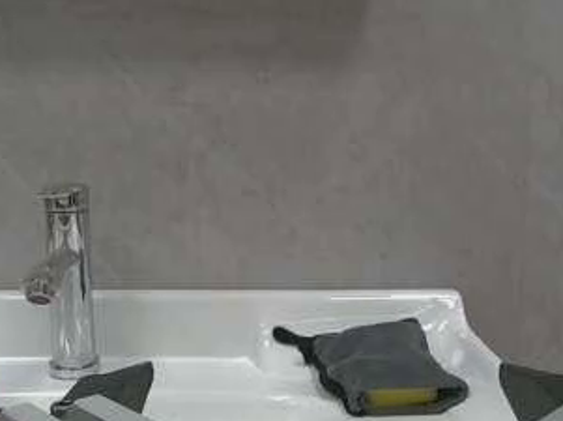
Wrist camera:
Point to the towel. (371,371)
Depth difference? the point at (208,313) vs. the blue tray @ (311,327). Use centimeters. No blue tray in view
